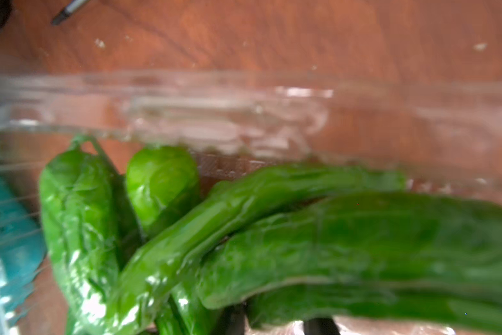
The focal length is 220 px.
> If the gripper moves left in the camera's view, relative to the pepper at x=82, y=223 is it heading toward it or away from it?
toward it
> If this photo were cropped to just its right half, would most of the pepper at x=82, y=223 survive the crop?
no
